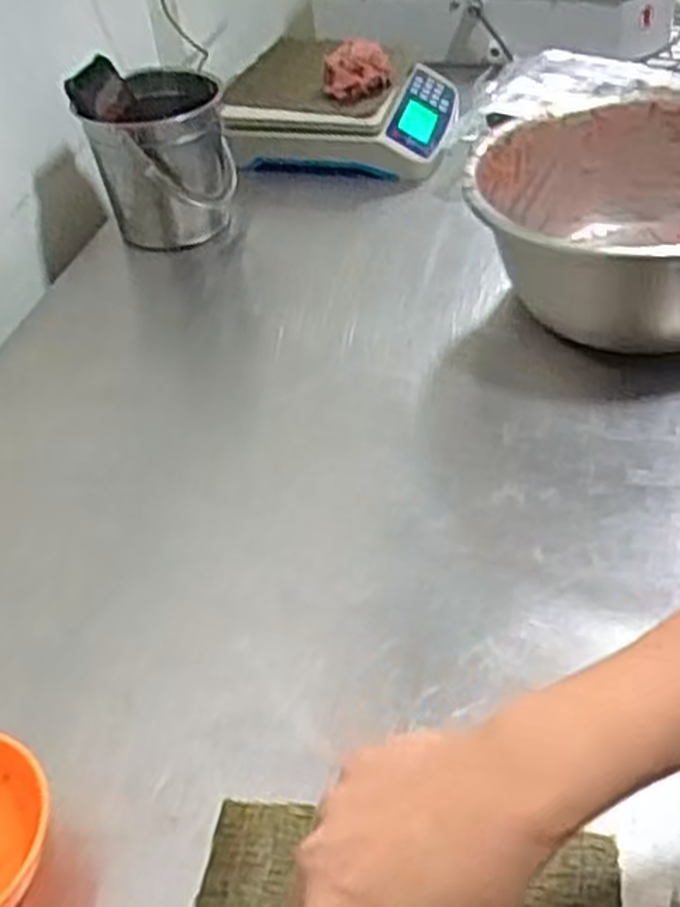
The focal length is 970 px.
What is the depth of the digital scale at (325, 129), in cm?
114.0
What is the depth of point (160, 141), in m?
0.875
